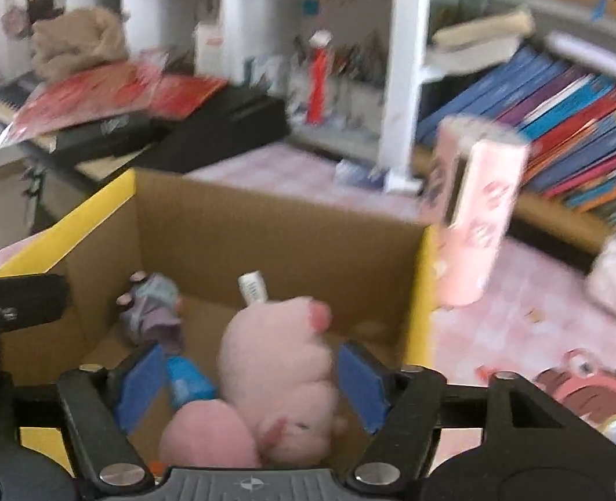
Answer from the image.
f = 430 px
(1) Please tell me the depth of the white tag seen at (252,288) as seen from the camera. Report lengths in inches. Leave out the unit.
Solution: 10.8
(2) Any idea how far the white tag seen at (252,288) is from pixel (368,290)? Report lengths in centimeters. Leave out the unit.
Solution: 9.2
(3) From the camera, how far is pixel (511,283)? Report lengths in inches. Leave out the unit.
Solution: 17.3
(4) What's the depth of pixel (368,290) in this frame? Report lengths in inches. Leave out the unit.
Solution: 12.5
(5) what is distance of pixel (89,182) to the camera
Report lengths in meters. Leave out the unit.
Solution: 0.555
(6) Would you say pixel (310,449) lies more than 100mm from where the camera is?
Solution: yes
